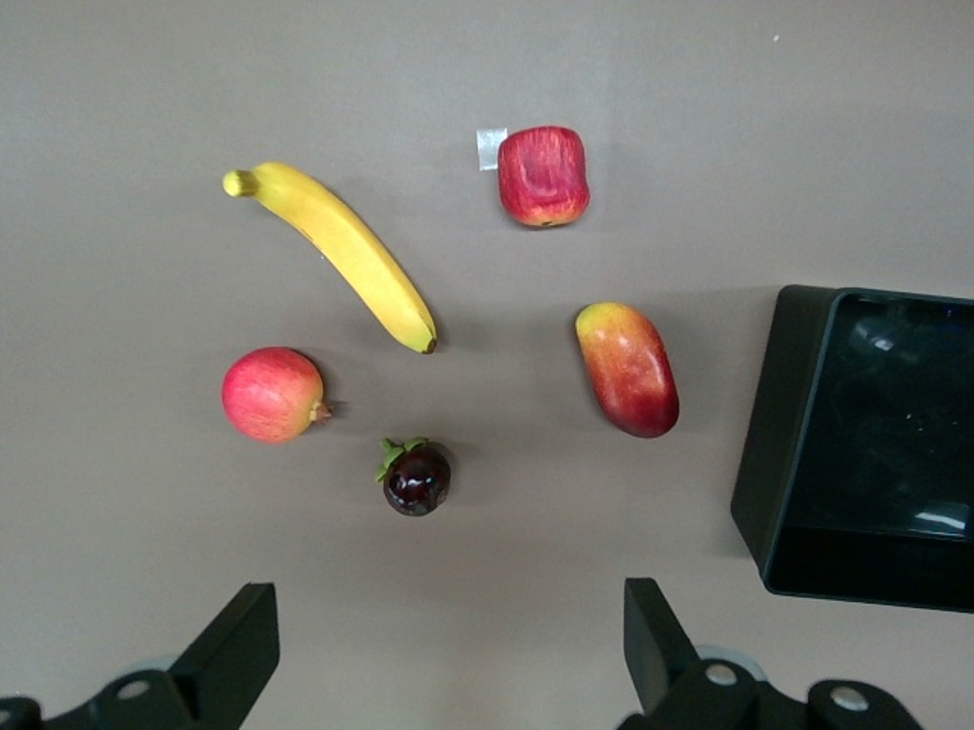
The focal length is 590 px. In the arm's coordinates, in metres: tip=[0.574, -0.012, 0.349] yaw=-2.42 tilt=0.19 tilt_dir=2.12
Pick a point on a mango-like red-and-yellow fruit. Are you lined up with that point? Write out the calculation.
Mango-like red-and-yellow fruit: at (627, 370)
Spot straight below the gripper: (492, 332)
Gap right in the picture ≈ 0.106 m
Gap up in the picture ≈ -0.020 m
Picture right, in the arm's axes = (cos(yaw), sin(yaw)) = (cos(-2.42), sin(-2.42)) = (-0.751, -0.661)
Picture up, in the arm's axes = (-sin(yaw), cos(yaw)) = (0.661, -0.751)
Move = gap right × picture right + gap up × picture up = 0.106 × (-0.751, -0.661) + (-0.020) × (0.661, -0.751) = (-0.093, -0.055) m
Target = tip + move = (0.574, -0.012) + (-0.093, -0.055) = (0.481, -0.067) m
Length of the move = √((-0.093)² + (-0.055)²) = 0.108 m
Lined up (within 0.02 m)? 0.108 ≥ 0.02, so no
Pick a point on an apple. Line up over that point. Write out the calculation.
Apple: at (544, 174)
Spot straight below the gripper: (492, 332)
Gap right in the picture ≈ 0.040 m
Gap up in the picture ≈ 0.126 m
Picture right, in the arm's axes = (cos(yaw), sin(yaw)) = (cos(-2.42), sin(-2.42)) = (-0.751, -0.661)
Picture up, in the arm's axes = (-sin(yaw), cos(yaw)) = (0.661, -0.751)
Move = gap right × picture right + gap up × picture up = 0.040 × (-0.751, -0.661) + 0.126 × (0.661, -0.751) = (0.053, -0.121) m
Target = tip + move = (0.574, -0.012) + (0.053, -0.121) = (0.627, -0.133) m
Length of the move = √(0.053² + (-0.121)²) = 0.132 m
Already lined up (within 0.02 m)? 0.132 ≥ 0.02, so no
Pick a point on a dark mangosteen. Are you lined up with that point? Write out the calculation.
Dark mangosteen: at (414, 476)
Spot straight below the gripper: (492, 332)
Gap right in the picture ≈ -0.066 m
Gap up in the picture ≈ -0.114 m
Picture right, in the arm's axes = (cos(yaw), sin(yaw)) = (cos(-2.42), sin(-2.42)) = (-0.751, -0.661)
Picture up, in the arm's axes = (-sin(yaw), cos(yaw)) = (0.661, -0.751)
Move = gap right × picture right + gap up × picture up = -0.066 × (-0.751, -0.661) + (-0.114) × (0.661, -0.751) = (-0.026, 0.129) m
Target = tip + move = (0.574, -0.012) + (-0.026, 0.129) = (0.548, 0.117) m
Length of the move = √((-0.026)² + 0.129²) = 0.132 m
Lined up (within 0.02 m)? 0.132 ≥ 0.02, so no
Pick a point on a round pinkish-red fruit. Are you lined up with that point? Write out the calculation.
Round pinkish-red fruit: at (276, 393)
Spot straight below the gripper: (492, 332)
Gap right in the picture ≈ -0.168 m
Gap up in the picture ≈ -0.033 m
Picture right, in the arm's axes = (cos(yaw), sin(yaw)) = (cos(-2.42), sin(-2.42)) = (-0.751, -0.661)
Picture up, in the arm's axes = (-sin(yaw), cos(yaw)) = (0.661, -0.751)
Move = gap right × picture right + gap up × picture up = -0.168 × (-0.751, -0.661) + (-0.033) × (0.661, -0.751) = (0.104, 0.136) m
Target = tip + move = (0.574, -0.012) + (0.104, 0.136) = (0.678, 0.124) m
Length of the move = √(0.104² + 0.136²) = 0.171 m
Lined up (within 0.02 m)? 0.171 ≥ 0.02, so no
